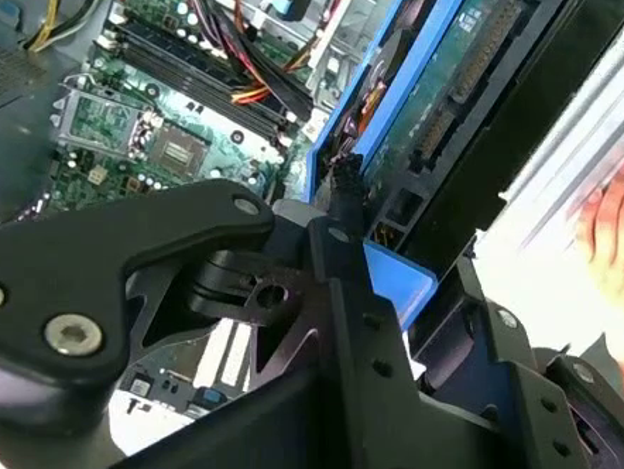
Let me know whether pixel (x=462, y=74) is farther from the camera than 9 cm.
yes
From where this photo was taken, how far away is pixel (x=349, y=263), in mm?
109 mm
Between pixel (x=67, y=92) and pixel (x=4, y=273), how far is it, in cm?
41.4 cm
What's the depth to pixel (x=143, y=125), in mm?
469 mm
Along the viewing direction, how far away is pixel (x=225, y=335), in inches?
20.6 in
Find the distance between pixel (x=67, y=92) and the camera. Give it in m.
0.441 m
